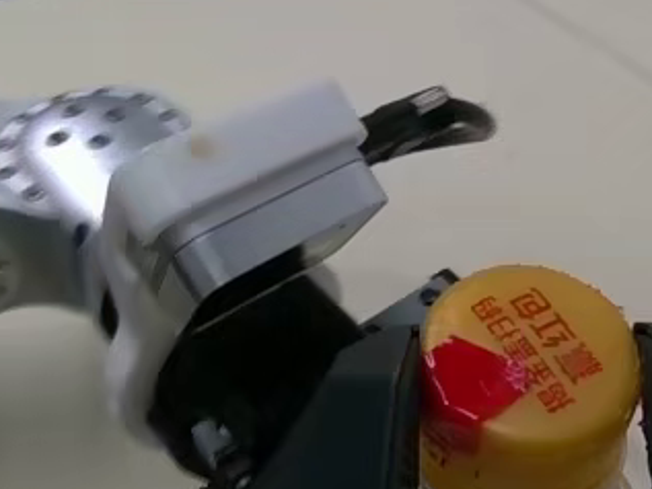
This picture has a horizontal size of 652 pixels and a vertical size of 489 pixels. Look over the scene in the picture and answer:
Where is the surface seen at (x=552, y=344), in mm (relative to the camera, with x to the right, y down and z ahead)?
(26, 11, 90)

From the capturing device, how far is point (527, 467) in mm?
84

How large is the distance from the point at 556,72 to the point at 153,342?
0.358 meters

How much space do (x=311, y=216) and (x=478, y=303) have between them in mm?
58

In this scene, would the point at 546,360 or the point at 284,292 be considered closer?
the point at 546,360

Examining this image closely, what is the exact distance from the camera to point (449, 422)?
0.281 ft

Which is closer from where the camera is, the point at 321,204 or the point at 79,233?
the point at 321,204

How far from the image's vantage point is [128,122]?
24.1cm

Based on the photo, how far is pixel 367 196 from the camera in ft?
0.499

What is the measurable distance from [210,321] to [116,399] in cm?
4.4

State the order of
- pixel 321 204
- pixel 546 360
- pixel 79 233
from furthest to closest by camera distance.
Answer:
1. pixel 79 233
2. pixel 321 204
3. pixel 546 360

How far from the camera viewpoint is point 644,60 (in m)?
0.466

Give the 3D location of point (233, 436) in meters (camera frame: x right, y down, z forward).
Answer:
(-0.020, 0.043, 0.185)

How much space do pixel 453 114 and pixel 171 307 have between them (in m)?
0.075

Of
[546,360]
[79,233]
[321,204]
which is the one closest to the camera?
[546,360]

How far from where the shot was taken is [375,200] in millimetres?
152

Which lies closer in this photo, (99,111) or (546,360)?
(546,360)

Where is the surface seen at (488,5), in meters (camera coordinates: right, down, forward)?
(0.109, -0.161, 0.545)

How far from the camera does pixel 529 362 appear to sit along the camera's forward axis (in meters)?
0.089

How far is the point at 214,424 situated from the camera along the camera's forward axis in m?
0.188

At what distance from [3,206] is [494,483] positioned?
0.176m

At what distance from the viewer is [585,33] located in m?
0.501
